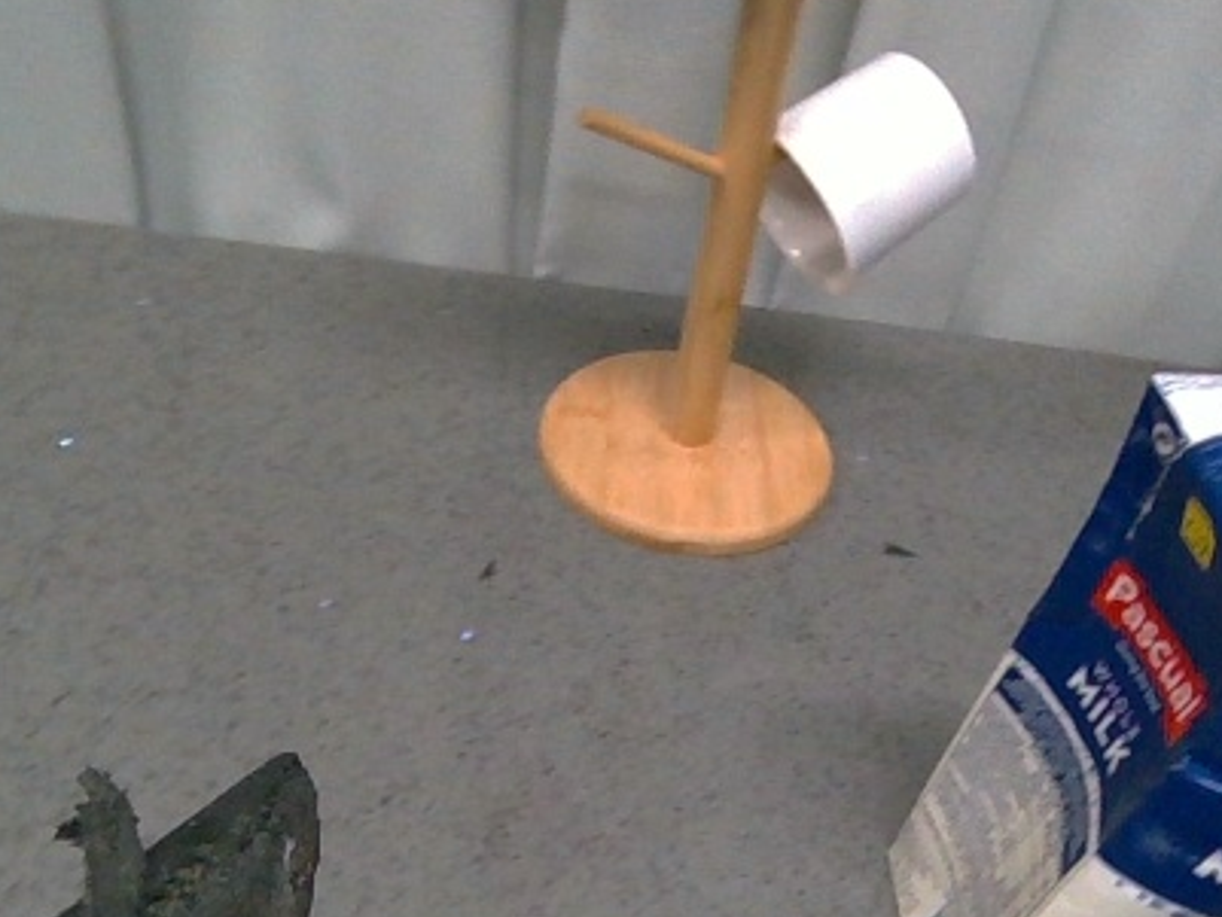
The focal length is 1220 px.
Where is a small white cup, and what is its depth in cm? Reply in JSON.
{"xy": [876, 150], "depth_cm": 44.1}
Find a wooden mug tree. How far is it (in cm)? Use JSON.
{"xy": [681, 449], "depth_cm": 52.4}
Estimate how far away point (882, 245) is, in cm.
46.5
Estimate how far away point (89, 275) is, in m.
0.561
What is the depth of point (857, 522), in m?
0.528
